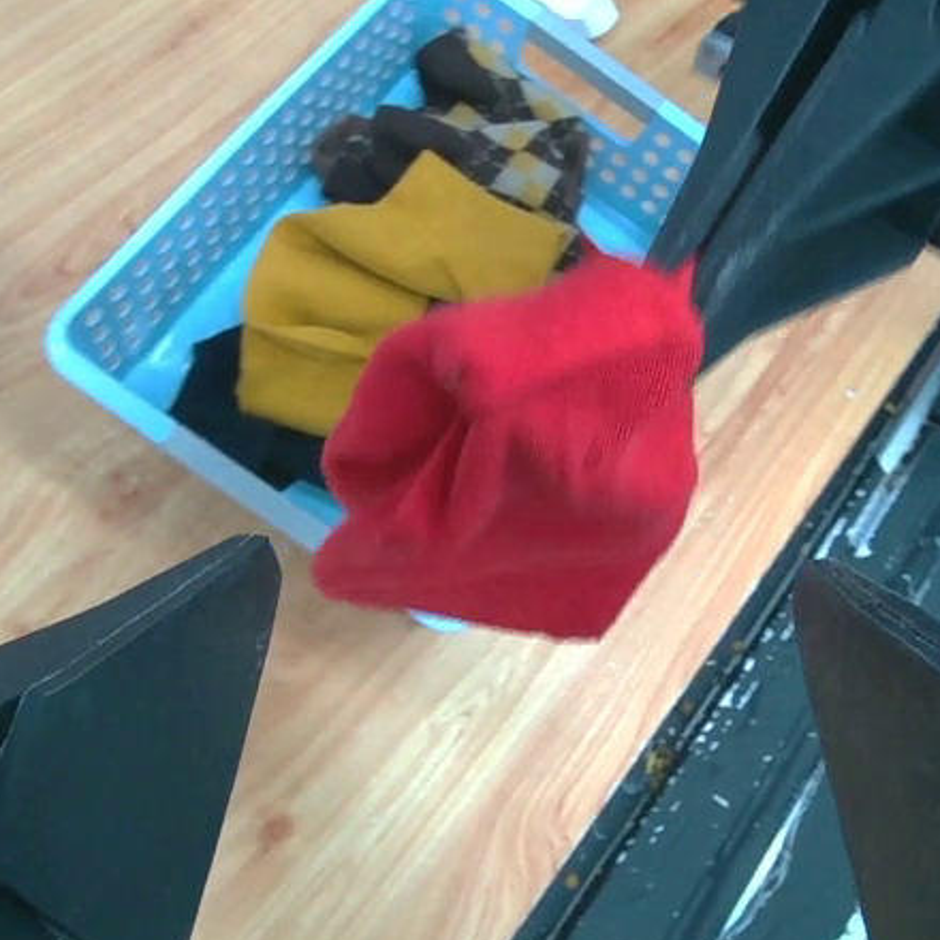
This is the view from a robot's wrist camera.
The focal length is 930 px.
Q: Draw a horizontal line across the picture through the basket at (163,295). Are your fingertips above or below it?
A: below
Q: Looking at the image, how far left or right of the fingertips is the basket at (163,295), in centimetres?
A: left by 17.4 cm
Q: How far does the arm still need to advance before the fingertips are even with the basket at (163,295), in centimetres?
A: around 24.4 cm
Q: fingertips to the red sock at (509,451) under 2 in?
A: yes
